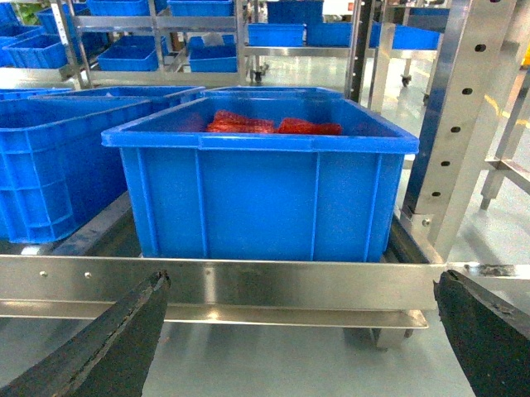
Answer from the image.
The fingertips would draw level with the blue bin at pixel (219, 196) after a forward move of 10.5in.
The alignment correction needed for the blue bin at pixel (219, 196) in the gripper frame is 2.8in to the left and 4.6in down.
